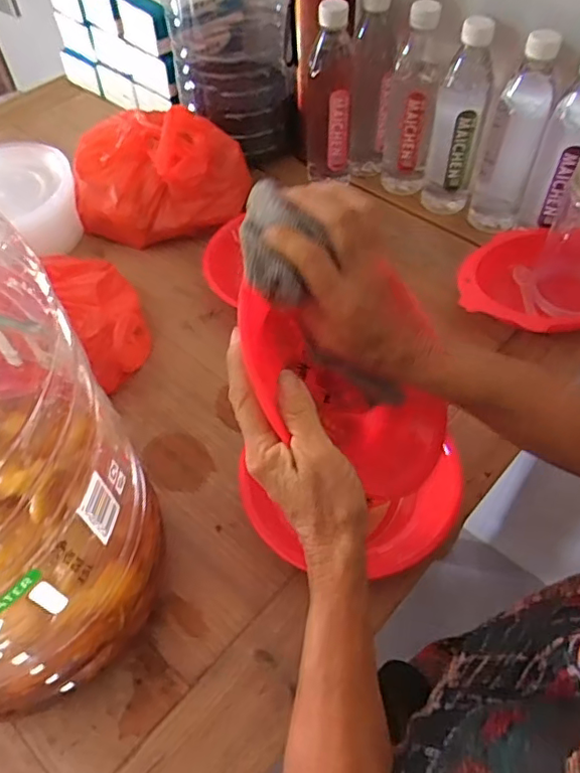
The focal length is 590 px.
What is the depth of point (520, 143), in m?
0.67
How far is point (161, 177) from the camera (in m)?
0.69
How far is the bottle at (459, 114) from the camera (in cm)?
70.6
